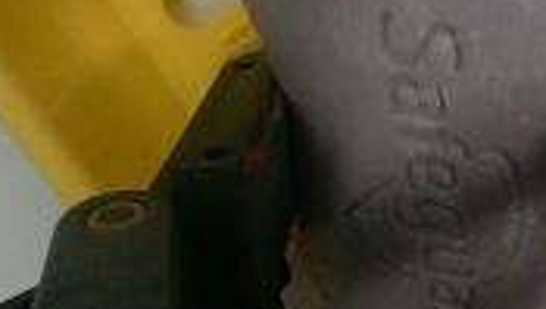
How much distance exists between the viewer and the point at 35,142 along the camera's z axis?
0.106 m

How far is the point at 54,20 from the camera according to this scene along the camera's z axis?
0.386 feet

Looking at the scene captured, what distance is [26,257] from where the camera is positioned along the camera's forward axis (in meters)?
0.151

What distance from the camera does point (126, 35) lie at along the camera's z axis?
0.408ft

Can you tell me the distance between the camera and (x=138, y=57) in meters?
0.125

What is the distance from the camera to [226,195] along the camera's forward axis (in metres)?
0.069

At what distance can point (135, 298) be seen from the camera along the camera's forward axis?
0.196 ft

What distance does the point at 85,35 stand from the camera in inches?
4.78

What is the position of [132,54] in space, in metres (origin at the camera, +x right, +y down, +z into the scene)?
(-0.025, -0.018, 0.125)

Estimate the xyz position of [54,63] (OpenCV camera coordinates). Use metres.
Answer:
(-0.034, -0.015, 0.114)

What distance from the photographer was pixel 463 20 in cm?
6.1
